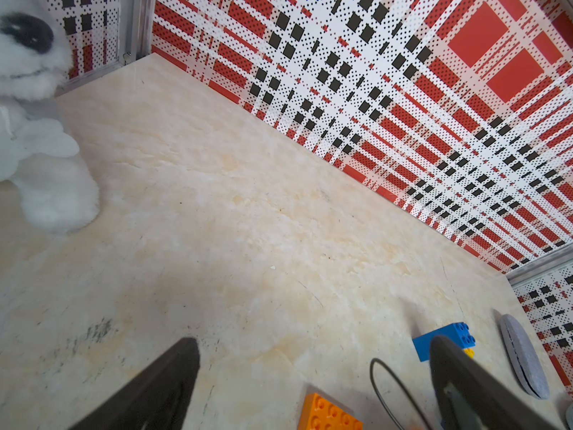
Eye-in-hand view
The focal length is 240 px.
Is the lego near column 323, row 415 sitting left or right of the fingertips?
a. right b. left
a
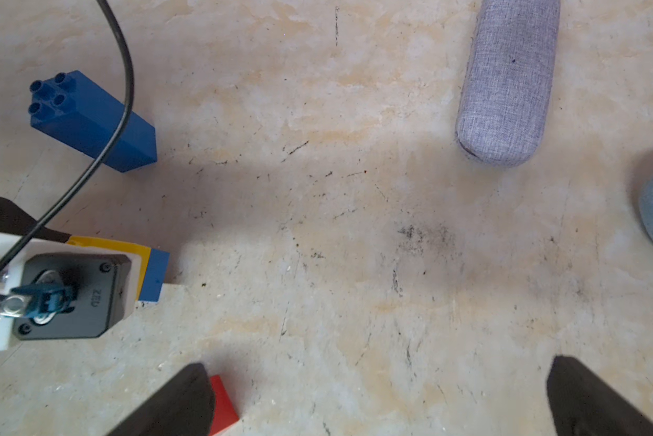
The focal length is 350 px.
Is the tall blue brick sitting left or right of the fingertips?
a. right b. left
b
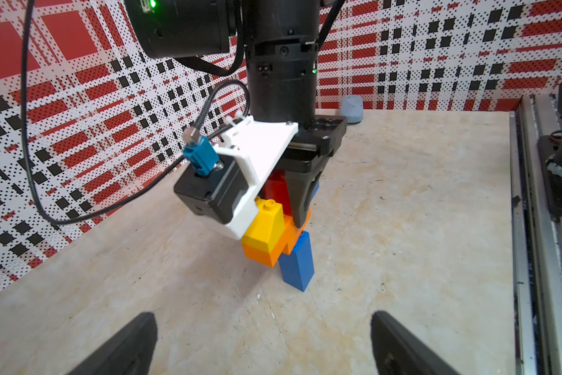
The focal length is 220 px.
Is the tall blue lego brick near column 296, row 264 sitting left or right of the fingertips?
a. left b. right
b
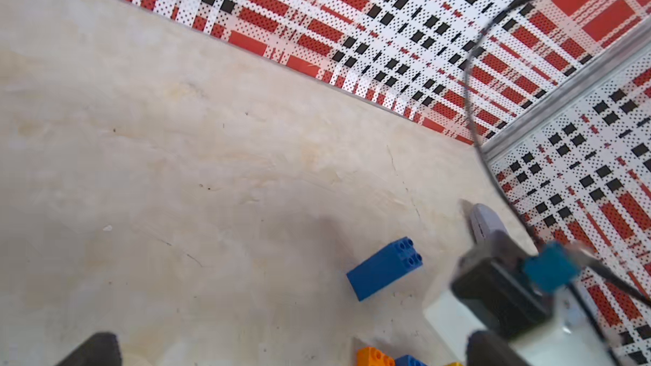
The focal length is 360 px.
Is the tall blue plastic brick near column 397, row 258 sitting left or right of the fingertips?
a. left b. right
b
